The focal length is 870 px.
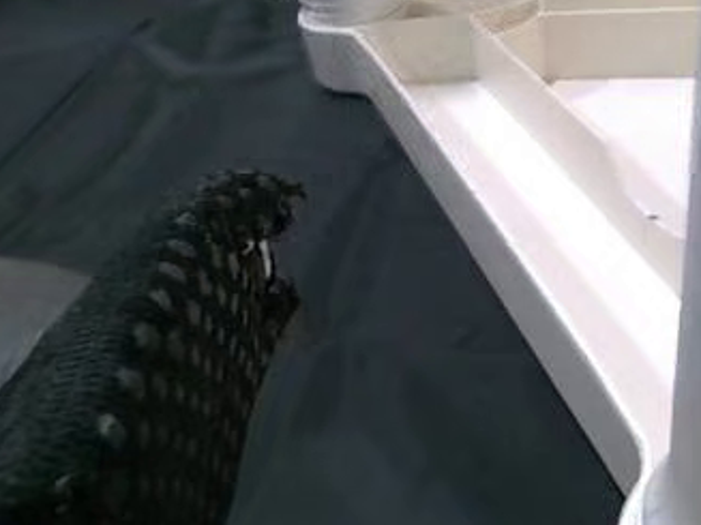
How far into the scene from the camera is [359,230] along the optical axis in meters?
0.34

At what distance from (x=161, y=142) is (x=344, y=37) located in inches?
4.01

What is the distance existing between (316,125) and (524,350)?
187mm

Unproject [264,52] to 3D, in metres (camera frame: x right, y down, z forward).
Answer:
(-0.047, -0.118, 0.488)

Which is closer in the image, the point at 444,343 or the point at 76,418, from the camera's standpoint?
the point at 76,418

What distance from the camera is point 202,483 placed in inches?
2.92

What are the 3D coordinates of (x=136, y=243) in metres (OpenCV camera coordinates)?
(-0.019, -0.002, 0.083)

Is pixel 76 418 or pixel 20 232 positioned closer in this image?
pixel 76 418

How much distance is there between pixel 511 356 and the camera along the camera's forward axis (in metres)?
0.26

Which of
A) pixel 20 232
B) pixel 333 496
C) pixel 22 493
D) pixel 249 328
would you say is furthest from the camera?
pixel 20 232

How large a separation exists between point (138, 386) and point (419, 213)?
27.1 centimetres

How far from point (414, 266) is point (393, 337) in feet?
0.11

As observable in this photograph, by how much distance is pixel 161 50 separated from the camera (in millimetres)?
511

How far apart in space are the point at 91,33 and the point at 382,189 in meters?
0.27

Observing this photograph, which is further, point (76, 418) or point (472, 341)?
point (472, 341)

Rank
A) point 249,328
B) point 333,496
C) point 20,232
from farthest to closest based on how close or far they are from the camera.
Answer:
point 20,232 > point 333,496 > point 249,328

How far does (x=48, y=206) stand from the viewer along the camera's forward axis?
395 mm

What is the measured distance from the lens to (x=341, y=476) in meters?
0.25

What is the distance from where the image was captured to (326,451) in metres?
0.26

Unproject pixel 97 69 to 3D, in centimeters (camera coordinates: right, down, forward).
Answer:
(-13.9, -10.8, 49.8)

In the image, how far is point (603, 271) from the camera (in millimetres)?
268

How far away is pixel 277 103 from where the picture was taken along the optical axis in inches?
17.22

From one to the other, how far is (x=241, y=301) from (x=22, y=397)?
23 millimetres
